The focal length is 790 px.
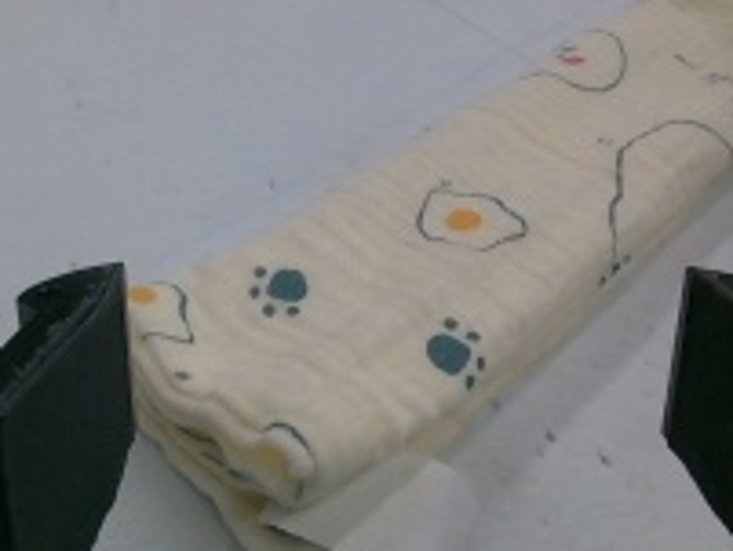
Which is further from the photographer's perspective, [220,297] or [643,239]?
[643,239]

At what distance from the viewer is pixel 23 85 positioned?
10.25 inches

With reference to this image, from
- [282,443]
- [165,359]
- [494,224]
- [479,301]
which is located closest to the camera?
[282,443]

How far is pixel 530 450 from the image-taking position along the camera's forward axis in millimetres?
200

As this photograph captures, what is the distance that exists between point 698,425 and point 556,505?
10.3 cm

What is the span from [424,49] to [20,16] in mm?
153

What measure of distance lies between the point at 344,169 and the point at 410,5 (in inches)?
4.35

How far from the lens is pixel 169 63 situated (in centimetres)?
28.0

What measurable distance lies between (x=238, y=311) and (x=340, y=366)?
33mm

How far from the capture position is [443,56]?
30.9 centimetres

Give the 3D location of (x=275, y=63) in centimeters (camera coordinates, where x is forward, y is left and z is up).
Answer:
(28.9, 3.4, 7.7)

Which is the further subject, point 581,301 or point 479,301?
point 581,301

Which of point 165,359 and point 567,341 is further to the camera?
point 567,341

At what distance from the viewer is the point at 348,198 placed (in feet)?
0.72

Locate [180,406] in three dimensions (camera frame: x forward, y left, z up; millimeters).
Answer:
(164, 39, -28)

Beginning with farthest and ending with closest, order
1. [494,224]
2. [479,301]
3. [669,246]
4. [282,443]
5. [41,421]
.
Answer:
[669,246], [494,224], [479,301], [282,443], [41,421]

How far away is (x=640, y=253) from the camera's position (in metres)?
0.24

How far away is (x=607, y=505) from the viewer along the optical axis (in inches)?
7.59

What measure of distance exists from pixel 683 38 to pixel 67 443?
0.962 ft

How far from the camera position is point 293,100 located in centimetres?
27.7

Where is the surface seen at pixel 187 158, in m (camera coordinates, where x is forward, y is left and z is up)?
(0.249, 0.057, 0.037)

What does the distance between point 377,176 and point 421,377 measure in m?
0.07

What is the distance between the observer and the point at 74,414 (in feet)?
0.27
